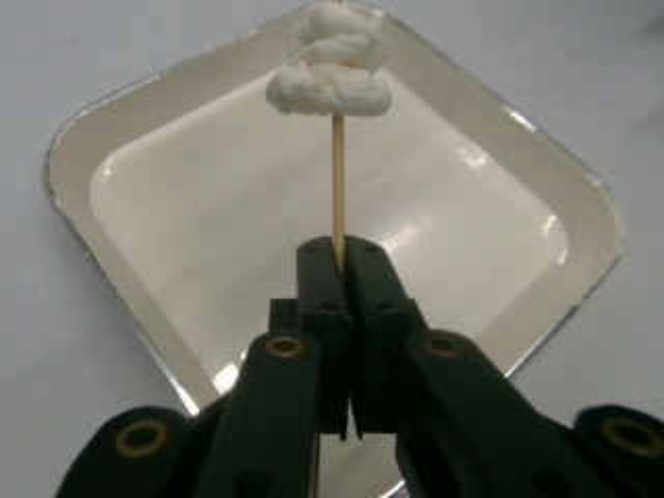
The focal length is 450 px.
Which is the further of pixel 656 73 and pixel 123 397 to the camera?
pixel 656 73

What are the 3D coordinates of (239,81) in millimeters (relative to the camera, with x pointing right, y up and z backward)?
(-38, 68, -181)

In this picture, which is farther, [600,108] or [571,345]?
[600,108]

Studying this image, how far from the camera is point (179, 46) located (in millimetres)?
192

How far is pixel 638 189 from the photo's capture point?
0.191 m

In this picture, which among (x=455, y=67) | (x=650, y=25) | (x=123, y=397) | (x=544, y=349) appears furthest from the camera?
(x=650, y=25)

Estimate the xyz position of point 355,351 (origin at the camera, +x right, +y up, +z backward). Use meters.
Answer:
(0.004, -0.019, -0.082)

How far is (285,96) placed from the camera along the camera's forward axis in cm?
9.4

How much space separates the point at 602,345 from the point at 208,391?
0.127 metres

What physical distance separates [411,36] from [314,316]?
15.0cm

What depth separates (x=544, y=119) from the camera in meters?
0.204

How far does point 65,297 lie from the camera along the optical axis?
134 mm

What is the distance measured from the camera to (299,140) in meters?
0.174

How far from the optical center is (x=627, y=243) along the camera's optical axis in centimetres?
17.7

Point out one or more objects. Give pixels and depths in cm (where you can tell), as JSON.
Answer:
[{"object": "wooden skewer", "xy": [339, 181]}, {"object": "tray", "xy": [73, 156], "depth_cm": 14.3}]

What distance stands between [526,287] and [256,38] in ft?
0.448

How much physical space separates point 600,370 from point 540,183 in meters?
0.068

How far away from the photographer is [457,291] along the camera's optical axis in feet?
0.506
